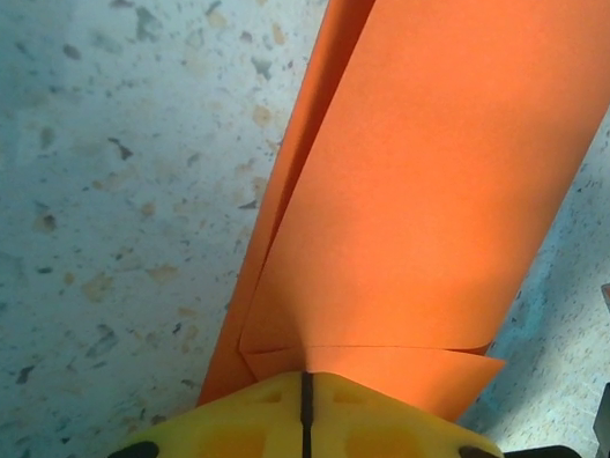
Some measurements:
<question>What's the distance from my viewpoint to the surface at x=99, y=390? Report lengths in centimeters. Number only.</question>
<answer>6.6</answer>
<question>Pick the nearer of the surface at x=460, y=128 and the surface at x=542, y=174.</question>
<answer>surface at x=460, y=128</answer>
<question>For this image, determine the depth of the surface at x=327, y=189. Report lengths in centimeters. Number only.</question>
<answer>7.9</answer>
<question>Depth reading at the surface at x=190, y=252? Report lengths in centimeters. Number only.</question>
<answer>6.8</answer>
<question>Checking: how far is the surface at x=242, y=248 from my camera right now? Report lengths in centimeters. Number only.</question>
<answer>7.3</answer>
